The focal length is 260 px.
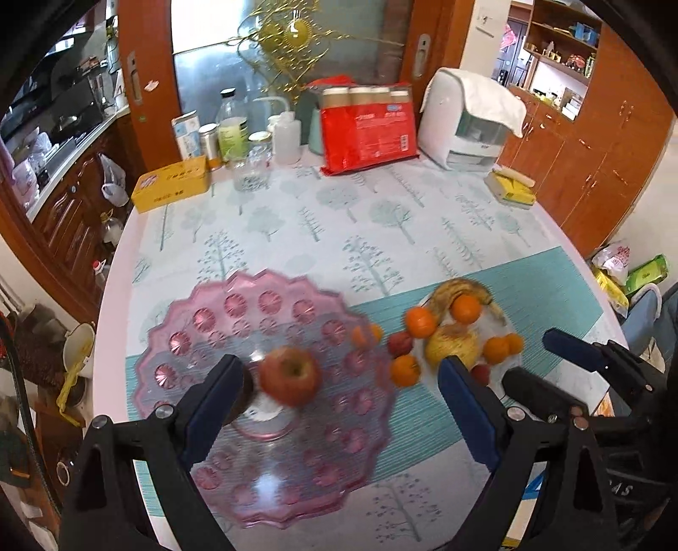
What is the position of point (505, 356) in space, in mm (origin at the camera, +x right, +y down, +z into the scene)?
(241, 98, 309)

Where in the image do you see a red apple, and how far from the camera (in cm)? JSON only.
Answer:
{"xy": [290, 374], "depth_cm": 24.5}

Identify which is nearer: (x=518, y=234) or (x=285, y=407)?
(x=285, y=407)

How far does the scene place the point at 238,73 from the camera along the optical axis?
1.480ft

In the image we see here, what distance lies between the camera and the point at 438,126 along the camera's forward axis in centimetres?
57.1

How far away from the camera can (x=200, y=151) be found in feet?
1.693

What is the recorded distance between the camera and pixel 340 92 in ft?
1.440

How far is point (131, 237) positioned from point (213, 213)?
19.5 cm

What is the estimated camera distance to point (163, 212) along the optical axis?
453mm

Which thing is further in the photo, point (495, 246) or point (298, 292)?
point (495, 246)

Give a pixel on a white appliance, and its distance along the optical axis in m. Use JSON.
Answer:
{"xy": [461, 123], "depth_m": 0.510}

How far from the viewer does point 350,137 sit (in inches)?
19.59

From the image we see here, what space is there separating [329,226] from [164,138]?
52.5cm

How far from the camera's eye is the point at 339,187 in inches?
20.88

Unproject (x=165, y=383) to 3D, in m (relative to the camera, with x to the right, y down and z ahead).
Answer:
(-0.195, 0.109, 0.234)

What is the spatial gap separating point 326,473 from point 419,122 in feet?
2.810

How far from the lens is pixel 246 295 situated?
0.992 ft

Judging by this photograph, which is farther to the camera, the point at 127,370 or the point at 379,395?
the point at 127,370

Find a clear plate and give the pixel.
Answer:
(508, 331)

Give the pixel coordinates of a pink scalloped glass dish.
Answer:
(203, 321)

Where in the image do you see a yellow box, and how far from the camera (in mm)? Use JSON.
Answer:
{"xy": [171, 188], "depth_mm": 450}

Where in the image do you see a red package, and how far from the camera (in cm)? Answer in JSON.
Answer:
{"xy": [366, 126], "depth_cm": 49.9}

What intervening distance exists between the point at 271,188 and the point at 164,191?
245mm
